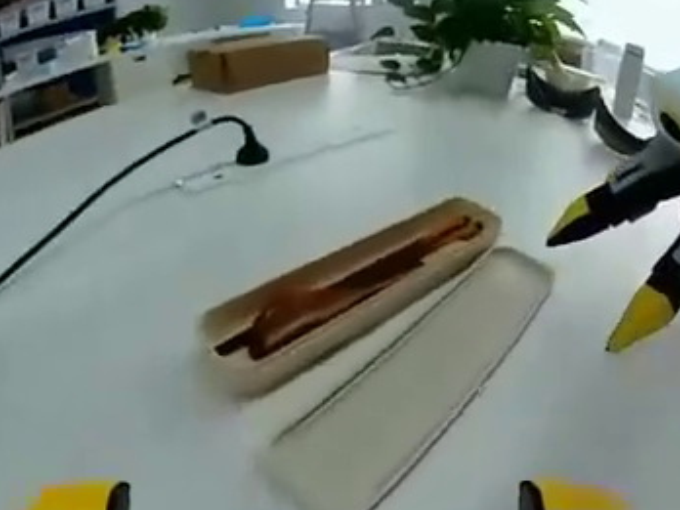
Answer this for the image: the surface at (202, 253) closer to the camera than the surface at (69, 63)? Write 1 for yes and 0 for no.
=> 1
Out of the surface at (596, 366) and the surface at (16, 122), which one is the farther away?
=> surface at (16, 122)
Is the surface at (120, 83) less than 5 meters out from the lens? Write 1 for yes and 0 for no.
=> 1
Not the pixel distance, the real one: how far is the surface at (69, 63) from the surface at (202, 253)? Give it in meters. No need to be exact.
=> 3.13
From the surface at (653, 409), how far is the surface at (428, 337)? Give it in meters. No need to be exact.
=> 0.16
